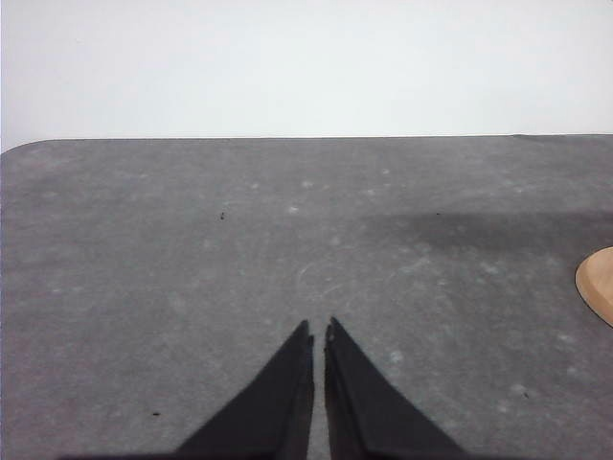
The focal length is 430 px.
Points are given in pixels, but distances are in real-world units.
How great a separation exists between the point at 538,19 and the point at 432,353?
600mm

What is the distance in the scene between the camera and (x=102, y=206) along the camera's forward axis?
1.618 feet

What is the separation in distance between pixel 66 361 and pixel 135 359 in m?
0.045

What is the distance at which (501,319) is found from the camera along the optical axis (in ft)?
1.074

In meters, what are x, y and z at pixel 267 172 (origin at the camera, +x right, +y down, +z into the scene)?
(-0.069, -0.078, 0.591)

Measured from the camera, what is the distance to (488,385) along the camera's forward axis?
27.2cm

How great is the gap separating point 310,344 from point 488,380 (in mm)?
209

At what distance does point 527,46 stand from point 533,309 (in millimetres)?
510

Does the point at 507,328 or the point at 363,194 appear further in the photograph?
the point at 363,194

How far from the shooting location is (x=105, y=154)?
648 millimetres

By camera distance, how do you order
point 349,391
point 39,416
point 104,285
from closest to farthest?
point 349,391 < point 39,416 < point 104,285

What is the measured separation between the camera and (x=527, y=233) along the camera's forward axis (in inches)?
17.53

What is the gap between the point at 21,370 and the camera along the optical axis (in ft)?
0.921

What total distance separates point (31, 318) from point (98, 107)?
471mm

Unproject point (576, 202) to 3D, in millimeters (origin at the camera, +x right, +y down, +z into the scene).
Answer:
(301, -31, 512)

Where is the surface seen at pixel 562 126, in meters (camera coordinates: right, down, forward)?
(0.415, -0.176, 0.745)

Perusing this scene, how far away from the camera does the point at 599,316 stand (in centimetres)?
33.2

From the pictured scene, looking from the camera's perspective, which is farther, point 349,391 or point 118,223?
point 118,223

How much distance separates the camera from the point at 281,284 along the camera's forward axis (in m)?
0.364

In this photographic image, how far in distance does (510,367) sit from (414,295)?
90 mm

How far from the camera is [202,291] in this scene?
0.354 metres

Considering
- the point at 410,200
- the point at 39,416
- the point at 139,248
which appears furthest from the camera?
the point at 410,200

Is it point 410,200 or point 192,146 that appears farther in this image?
point 192,146
